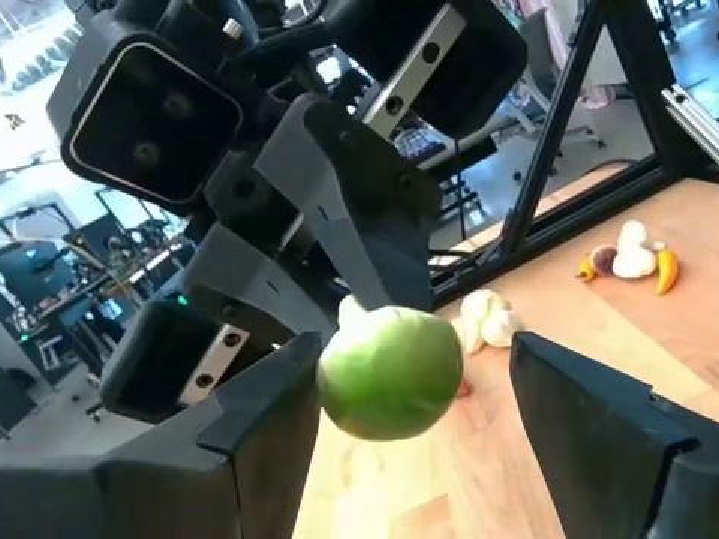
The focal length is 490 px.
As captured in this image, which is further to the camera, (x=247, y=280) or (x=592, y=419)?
(x=247, y=280)

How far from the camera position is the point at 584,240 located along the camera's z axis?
21.56 inches

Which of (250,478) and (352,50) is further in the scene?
(352,50)

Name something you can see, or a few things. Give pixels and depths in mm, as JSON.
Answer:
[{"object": "small pale green ball", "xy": [391, 373], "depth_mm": 89}]

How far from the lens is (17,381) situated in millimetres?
4829

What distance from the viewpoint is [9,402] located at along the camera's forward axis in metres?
4.747

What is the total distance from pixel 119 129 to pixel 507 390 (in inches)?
13.71

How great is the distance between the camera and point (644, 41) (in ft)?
1.658

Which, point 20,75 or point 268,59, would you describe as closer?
point 268,59

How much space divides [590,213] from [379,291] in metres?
0.535

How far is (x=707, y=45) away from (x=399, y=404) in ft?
15.395

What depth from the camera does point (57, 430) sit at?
13.612 feet

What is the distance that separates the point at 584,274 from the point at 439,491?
0.867ft

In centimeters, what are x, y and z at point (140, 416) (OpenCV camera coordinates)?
(-8.0, 5.4, 17.8)

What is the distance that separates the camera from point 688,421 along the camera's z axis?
6.3 cm

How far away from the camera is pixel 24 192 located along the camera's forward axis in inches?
181.70

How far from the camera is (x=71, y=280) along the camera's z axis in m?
3.911

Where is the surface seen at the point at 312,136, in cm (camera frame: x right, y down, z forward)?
(-1.3, -3.8, 14.1)
